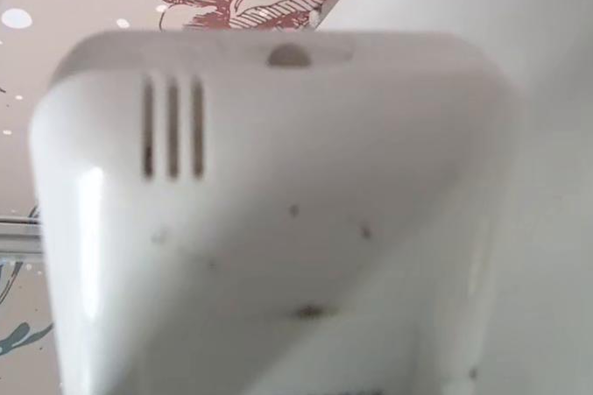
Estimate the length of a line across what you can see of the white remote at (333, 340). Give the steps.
True span ≈ 5.1 cm
Edge pixels: (56, 340), (483, 340)
Span in pixels = 483 - 56 = 427 px
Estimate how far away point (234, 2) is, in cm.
48.2
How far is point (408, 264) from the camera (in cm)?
6.5
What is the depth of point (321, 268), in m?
0.063
